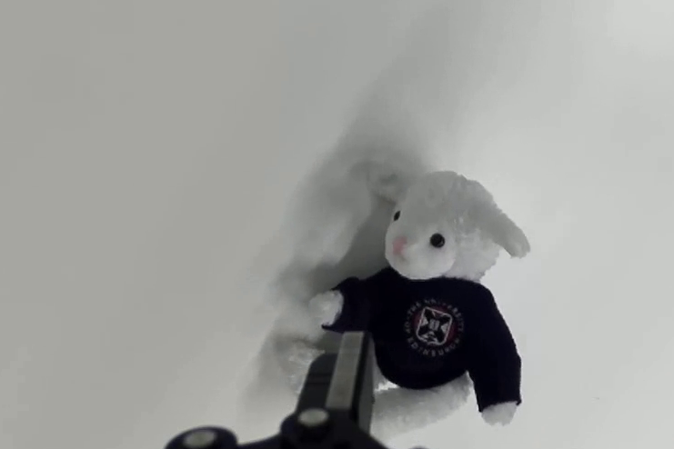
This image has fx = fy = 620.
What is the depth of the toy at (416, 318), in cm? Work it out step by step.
Physical size ≈ 22.5 cm
Edges: (412, 410), (424, 173)
Size in pixels = √((424 − 412)² + (410 − 173)²) = 237 px
Distance from the camera = focal length × physical size / size in pixels = 620 × 22.5 / 237 = 58.9 cm
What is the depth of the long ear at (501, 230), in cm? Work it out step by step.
Physical size ≈ 5.4 cm
Edges: (482, 211), (526, 254)
Size in pixels = √((526 − 482)² + (254 − 211)²) = 62 px
Distance from the camera = focal length × physical size / size in pixels = 620 × 5.4 / 62 = 54.0 cm
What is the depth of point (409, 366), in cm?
58.9
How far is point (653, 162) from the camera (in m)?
0.744
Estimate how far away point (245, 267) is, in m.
0.579
